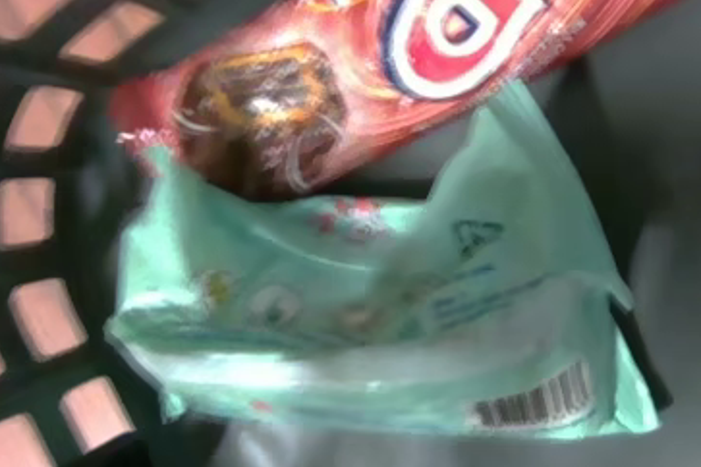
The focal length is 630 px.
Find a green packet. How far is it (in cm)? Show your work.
Pixel: (325, 311)
Endpoints: (114, 341), (609, 252)
Span in pixels = √((609 - 114)² + (341 - 252)²) = 503 px
Actual span ≈ 10.4 cm
Distance = focal length × actual span / span in pixels = 630 × 10.4 / 503 = 13.0 cm
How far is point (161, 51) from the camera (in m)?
0.150
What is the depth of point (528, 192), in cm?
12.5
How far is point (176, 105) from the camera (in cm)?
14.4
